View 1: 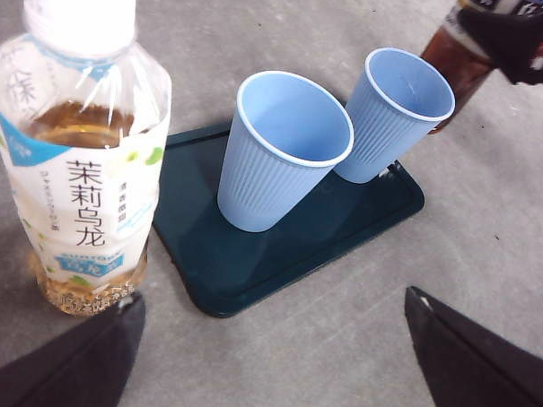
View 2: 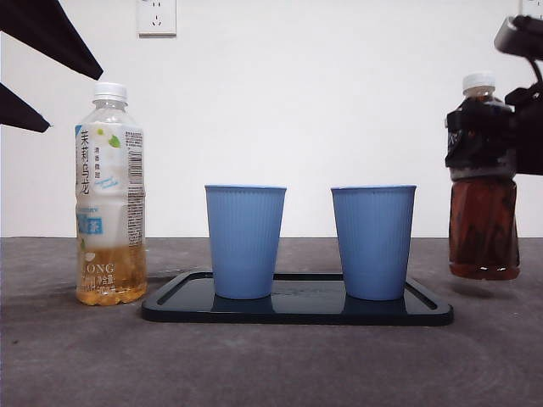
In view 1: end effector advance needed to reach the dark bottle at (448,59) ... 30.1 cm.
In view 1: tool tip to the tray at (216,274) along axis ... 16.3 cm.
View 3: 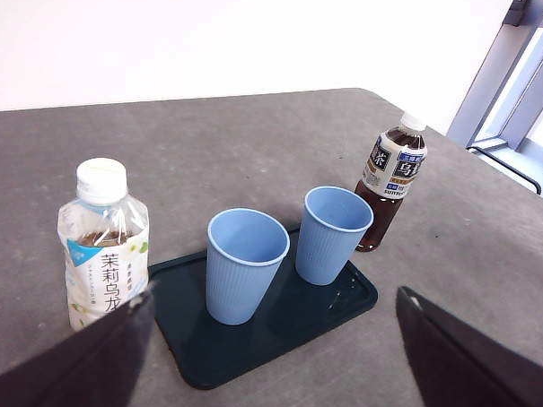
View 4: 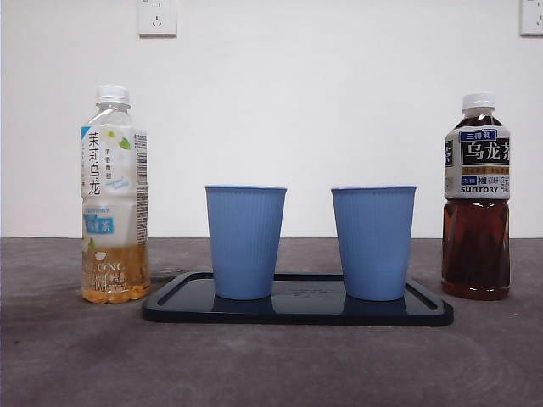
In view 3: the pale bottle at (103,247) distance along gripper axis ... 13.5 cm.
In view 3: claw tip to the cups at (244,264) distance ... 25.2 cm.
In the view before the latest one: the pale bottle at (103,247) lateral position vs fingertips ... Left: 11.4 cm.
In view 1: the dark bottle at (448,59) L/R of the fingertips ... Right.
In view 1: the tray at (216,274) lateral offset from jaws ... Left: 4.6 cm.
